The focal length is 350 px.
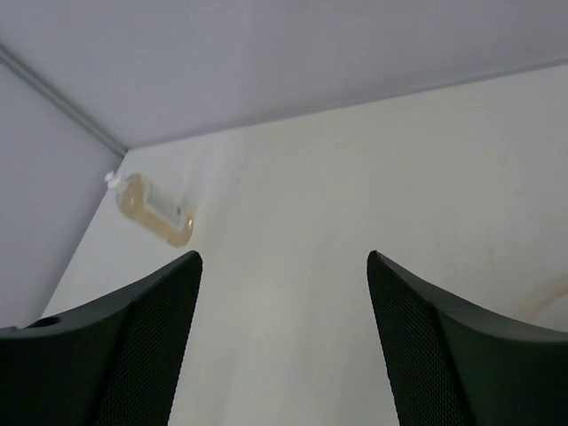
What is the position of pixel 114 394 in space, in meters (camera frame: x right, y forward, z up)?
(-0.039, 0.077, -0.040)

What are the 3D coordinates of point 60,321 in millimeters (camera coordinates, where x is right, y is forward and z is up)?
(-49, 75, -23)

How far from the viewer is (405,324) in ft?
0.336

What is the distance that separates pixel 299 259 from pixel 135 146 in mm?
675

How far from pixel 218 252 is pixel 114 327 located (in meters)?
0.565

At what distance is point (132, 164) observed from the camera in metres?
0.937

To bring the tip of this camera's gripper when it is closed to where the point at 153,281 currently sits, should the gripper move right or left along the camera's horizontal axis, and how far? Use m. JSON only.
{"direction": "left", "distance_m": 0.040}

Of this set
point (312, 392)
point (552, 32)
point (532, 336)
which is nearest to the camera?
point (532, 336)

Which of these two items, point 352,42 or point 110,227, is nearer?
point 352,42

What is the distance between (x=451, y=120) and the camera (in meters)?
0.552

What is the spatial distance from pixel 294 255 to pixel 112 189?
322 millimetres

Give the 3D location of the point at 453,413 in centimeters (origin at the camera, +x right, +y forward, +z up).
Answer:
(3.5, 7.4, -4.2)

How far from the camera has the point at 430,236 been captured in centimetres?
47.3

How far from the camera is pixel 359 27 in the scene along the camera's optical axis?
551 millimetres

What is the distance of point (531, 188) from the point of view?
446 mm

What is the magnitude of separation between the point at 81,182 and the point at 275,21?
2.166 feet

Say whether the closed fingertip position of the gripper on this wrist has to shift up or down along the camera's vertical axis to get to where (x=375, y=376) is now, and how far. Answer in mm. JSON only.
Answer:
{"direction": "down", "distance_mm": 179}

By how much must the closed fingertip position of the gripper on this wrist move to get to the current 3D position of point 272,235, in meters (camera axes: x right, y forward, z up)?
(-0.025, 0.447, -0.018)

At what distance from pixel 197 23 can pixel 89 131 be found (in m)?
0.507

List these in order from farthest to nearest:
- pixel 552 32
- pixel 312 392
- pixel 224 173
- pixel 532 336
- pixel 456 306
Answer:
pixel 224 173, pixel 552 32, pixel 312 392, pixel 456 306, pixel 532 336

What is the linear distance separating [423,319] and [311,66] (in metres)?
0.621

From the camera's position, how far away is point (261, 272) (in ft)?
1.863

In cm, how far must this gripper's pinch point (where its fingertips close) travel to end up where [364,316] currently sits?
34.7

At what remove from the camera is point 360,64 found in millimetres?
608

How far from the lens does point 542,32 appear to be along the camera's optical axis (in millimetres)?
504

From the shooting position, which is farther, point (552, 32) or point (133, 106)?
point (133, 106)

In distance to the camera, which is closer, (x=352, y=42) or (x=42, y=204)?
(x=352, y=42)
